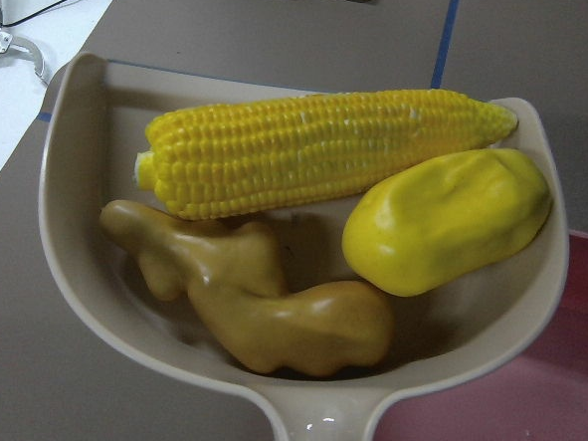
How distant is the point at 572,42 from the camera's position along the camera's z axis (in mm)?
502

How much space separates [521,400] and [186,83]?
319 mm

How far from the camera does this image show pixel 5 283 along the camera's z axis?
40.8cm

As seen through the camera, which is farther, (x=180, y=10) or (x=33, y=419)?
(x=180, y=10)

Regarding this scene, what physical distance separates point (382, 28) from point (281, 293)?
0.447 meters

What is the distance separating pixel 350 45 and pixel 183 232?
16.28 inches

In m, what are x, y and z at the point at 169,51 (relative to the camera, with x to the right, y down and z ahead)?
(-0.141, -0.192, 0.527)

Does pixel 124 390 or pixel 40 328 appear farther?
pixel 40 328

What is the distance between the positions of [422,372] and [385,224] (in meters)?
0.052

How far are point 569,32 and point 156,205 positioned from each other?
0.512m

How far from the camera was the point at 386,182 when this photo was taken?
0.579ft

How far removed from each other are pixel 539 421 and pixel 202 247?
302mm

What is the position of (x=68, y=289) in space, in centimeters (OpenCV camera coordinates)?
(-7.6, 2.3, 15.5)

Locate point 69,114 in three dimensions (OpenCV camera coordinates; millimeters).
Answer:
(-96, -45, 196)

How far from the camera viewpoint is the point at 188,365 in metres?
0.148

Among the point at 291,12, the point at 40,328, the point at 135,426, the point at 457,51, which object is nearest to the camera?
the point at 135,426

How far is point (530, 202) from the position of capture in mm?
174

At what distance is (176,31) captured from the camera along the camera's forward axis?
1.772 ft

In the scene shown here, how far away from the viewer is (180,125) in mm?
164

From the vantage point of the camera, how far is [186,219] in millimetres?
170

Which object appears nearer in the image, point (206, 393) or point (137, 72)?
point (137, 72)

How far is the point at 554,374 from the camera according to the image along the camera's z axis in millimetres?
347

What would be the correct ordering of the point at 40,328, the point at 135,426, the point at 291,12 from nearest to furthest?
1. the point at 135,426
2. the point at 40,328
3. the point at 291,12
